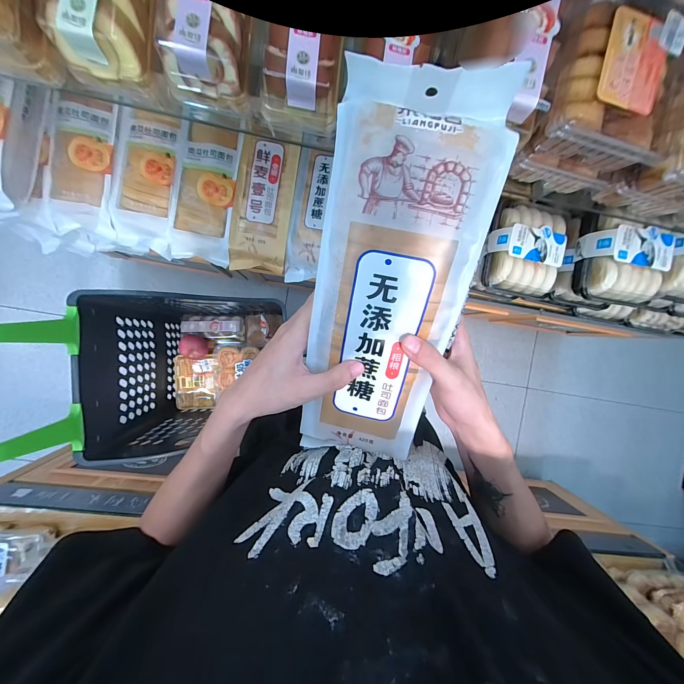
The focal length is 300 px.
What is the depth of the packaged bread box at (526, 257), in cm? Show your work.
Edge pixels: (534, 207), (515, 293)
True size ≈ 19.8 cm
Size in pixels = sqrt((534 - 515)^2 + (293 - 207)^2) = 88 px
Depth = focal length * true size / size in pixels = 300 * 19.8 / 88 = 67.5 cm
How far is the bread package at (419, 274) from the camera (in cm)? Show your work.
Edge pixels: (439, 67), (388, 456)
True size ≈ 32.2 cm
Size in pixels = sqrt((439 - 388)^2 + (456 - 67)^2) = 392 px
Depth = focal length * true size / size in pixels = 300 * 32.2 / 392 = 24.6 cm
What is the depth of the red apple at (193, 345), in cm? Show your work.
Edge pixels: (178, 347), (208, 347)
True size ≈ 9.8 cm
Size in pixels = 208 - 178 = 30 px
Depth = focal length * true size / size in pixels = 300 * 9.8 / 30 = 98.0 cm
